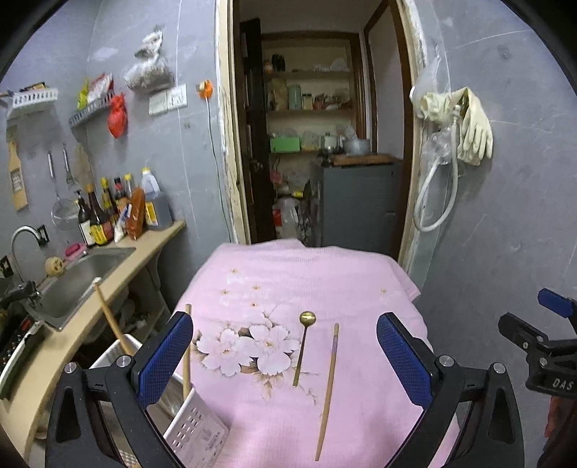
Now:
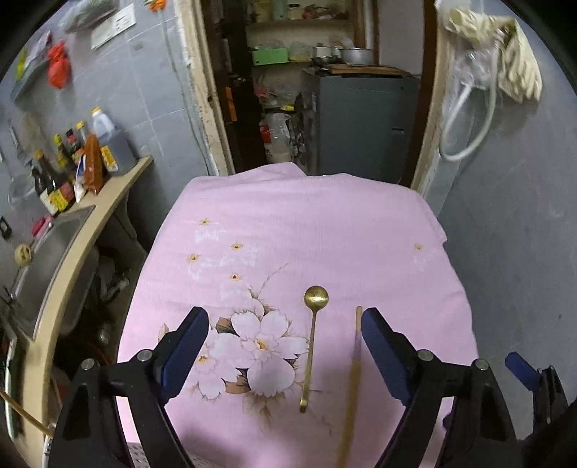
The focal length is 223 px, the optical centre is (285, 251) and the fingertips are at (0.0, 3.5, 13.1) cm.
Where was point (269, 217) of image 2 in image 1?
[279, 271]
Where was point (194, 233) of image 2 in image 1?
[226, 277]
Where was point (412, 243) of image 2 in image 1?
[380, 288]
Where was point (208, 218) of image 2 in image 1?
[236, 269]
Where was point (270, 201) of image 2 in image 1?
[280, 261]
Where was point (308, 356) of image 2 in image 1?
[300, 351]
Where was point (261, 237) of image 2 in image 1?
[273, 282]
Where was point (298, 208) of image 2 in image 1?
[300, 266]
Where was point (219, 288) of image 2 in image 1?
[242, 310]
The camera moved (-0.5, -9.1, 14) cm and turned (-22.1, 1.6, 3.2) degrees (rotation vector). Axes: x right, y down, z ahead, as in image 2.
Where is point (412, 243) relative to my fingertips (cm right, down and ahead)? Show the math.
Match in image 1: (380, 288)
Lens distortion: too large to triangulate
Depth by eye ~ 30.0 cm
Right of the camera ~ 19.5 cm
Down from the camera ~ -1.2 cm
From the fingertips = (right, down, depth) - fingertips = (19.5, -1.2, 30.0) - (0.0, 3.5, 13.1) = (19.5, -4.7, 16.9) cm
Between the fingers? no
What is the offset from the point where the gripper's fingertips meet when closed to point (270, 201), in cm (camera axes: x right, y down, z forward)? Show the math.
Match in image 1: (280, 261)
Lens distortion: too large to triangulate
Depth by eye ~ 35.3 cm
Right of the camera ~ -2.3 cm
Down from the camera ~ -8.1 cm
From the fingertips = (right, down, depth) - fingertips = (-2.3, -8.1, 35.3) - (0.0, 3.5, 13.1) = (-2.3, -11.6, 22.2) cm
Between the fingers? no
